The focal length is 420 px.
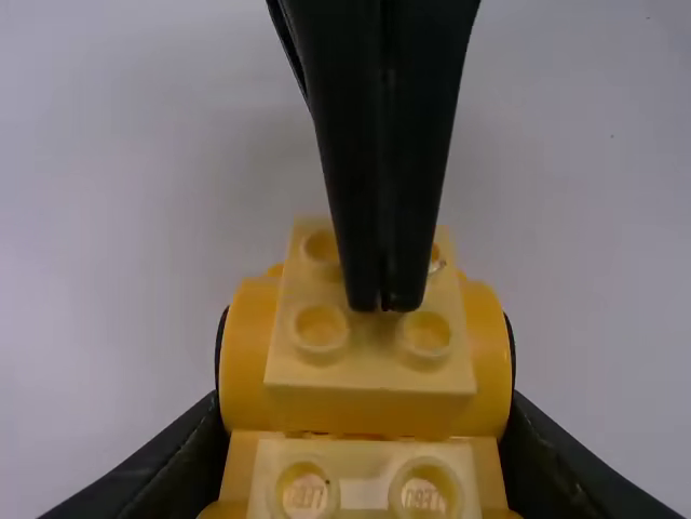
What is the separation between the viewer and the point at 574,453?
66 millimetres

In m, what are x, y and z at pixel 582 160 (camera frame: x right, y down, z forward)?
(0.087, -0.039, 0.159)

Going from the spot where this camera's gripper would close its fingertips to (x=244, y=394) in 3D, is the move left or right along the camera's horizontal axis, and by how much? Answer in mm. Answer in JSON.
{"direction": "left", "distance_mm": 19}

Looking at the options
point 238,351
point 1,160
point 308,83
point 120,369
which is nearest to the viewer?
point 308,83

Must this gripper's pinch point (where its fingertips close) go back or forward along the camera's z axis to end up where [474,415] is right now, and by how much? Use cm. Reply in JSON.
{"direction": "back", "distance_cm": 2.1}

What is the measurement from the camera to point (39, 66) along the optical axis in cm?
20.0

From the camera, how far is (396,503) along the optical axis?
0.197 ft

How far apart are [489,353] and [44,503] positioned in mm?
102

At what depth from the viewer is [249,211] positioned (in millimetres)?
144

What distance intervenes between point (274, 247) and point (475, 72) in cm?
13.0

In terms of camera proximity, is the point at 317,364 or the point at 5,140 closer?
the point at 317,364

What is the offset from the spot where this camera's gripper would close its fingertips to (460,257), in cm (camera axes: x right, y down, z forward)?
(3.3, -3.6, 3.8)

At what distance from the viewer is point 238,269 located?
0.427ft

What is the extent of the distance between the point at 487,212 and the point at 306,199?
0.062 meters

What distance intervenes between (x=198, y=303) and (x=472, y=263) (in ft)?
0.275

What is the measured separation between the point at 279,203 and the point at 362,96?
99 mm

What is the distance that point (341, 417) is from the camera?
65mm

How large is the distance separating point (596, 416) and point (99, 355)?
0.429 feet

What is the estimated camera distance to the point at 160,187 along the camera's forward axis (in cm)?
15.1

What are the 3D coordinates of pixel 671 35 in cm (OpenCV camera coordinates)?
(16.1, -11.7, 21.4)

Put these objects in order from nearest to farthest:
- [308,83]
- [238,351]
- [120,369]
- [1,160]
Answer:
[308,83]
[238,351]
[120,369]
[1,160]

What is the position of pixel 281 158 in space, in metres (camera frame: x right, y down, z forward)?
(-0.028, -0.040, 0.160)

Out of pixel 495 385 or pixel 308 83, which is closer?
pixel 308 83

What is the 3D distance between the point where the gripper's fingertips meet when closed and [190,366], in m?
0.048

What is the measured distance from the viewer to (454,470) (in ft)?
0.211

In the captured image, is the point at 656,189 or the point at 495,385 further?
the point at 656,189

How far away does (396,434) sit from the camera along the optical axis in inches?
2.60
